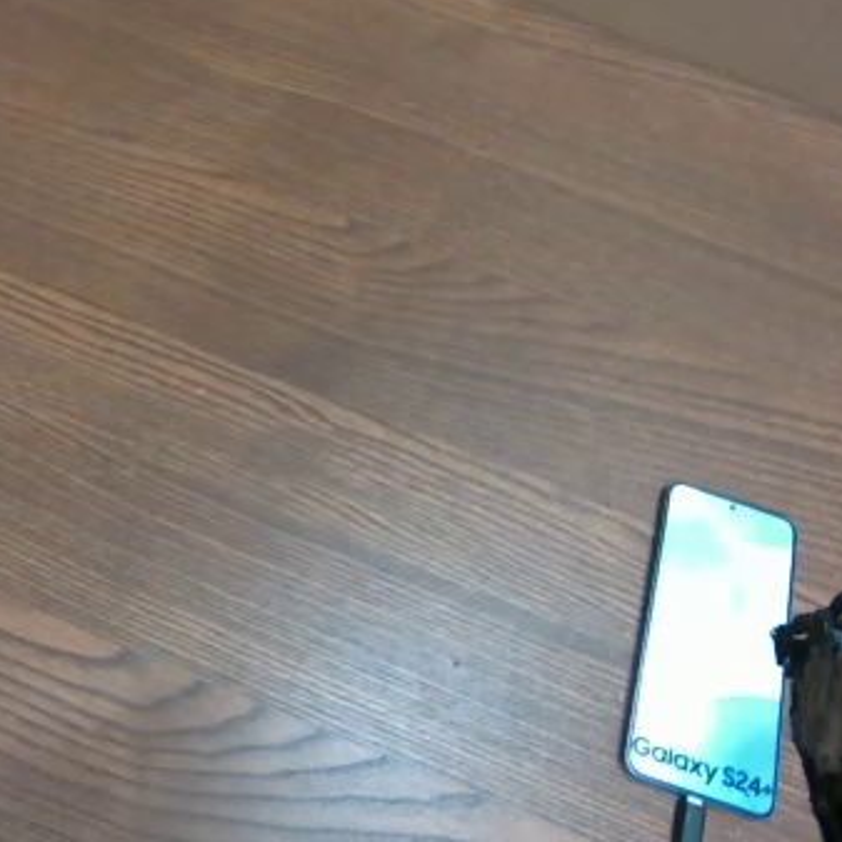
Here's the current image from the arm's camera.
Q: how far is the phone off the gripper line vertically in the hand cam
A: 242 mm down
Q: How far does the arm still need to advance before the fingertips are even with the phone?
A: approximately 232 mm
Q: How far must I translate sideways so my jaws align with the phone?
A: 181 mm to the right
